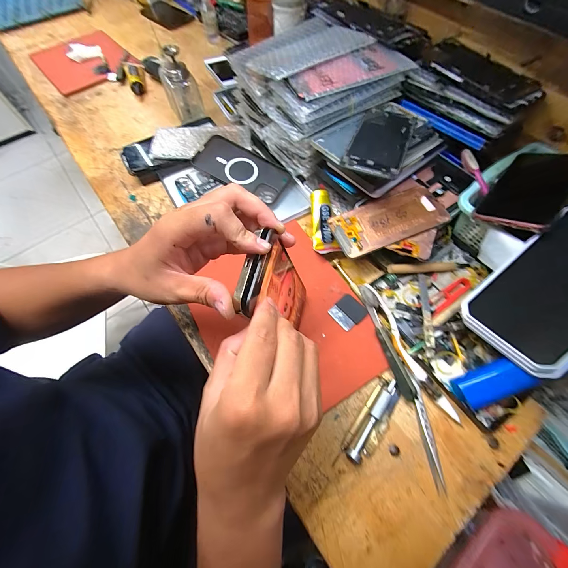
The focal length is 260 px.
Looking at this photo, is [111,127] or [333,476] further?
[111,127]

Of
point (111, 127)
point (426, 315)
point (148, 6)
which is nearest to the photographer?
point (426, 315)

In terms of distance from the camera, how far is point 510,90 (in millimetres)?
331

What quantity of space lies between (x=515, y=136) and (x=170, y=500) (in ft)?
2.207

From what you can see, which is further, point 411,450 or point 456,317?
point 456,317

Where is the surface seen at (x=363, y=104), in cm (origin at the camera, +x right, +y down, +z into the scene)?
(11.7, -26.5, 38.7)

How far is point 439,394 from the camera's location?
29.4 centimetres

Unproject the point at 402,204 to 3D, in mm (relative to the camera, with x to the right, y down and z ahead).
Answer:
(168, -112, 369)

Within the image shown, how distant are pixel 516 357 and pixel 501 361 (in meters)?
0.019

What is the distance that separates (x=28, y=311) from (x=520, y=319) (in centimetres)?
64.0

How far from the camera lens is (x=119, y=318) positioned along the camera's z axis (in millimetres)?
1081

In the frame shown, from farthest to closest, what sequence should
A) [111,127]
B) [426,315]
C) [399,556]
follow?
[111,127] → [426,315] → [399,556]

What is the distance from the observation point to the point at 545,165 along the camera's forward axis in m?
0.384

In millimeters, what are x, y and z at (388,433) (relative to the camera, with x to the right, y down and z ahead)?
(116, 166, 291)

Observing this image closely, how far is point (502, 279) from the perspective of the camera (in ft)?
1.306

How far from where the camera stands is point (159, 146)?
0.464 metres

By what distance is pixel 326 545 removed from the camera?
250 millimetres

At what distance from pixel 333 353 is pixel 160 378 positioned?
0.325m

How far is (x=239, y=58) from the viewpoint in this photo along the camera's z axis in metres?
0.412

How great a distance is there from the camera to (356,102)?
378 mm

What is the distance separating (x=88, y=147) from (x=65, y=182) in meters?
1.240

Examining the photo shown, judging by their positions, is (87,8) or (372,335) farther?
(87,8)

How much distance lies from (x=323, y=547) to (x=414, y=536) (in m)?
0.088
